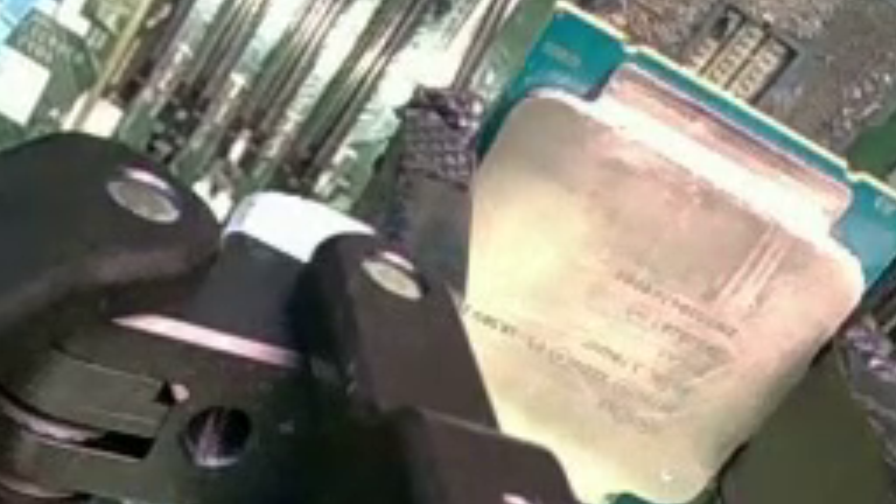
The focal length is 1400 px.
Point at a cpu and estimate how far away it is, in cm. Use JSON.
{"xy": [649, 215], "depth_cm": 14.0}
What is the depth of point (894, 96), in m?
0.218
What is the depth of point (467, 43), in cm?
21.6
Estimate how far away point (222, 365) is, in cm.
10.2
